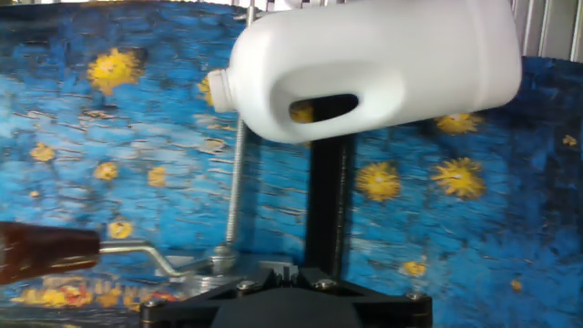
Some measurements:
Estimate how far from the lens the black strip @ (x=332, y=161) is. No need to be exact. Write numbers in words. Forty-seven centimetres
